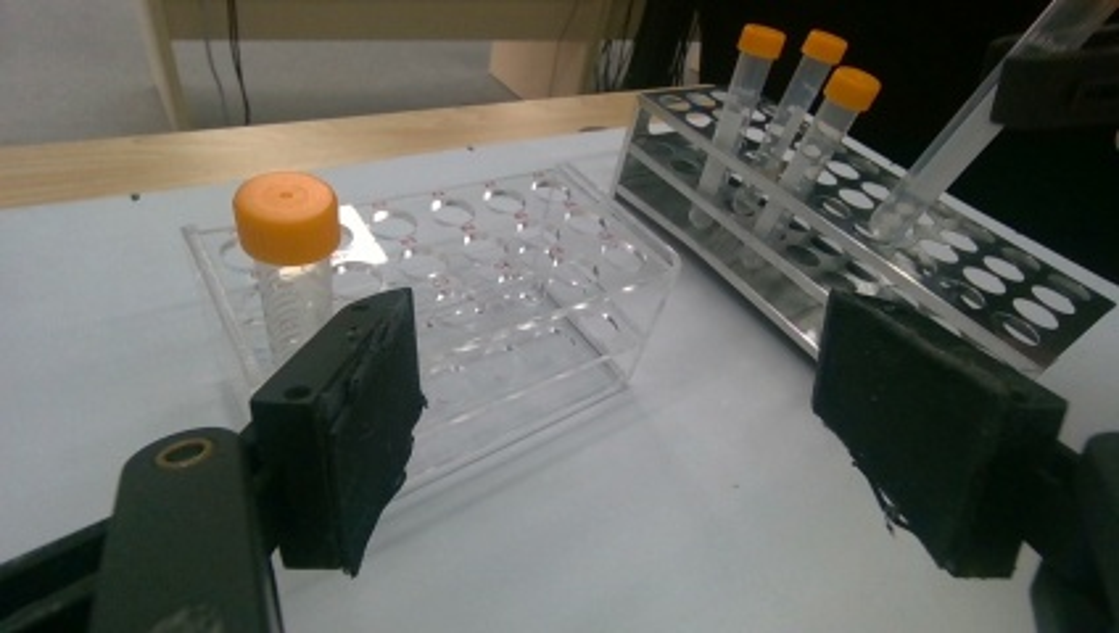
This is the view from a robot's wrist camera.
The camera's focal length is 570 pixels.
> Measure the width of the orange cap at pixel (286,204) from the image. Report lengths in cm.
~1.9 cm
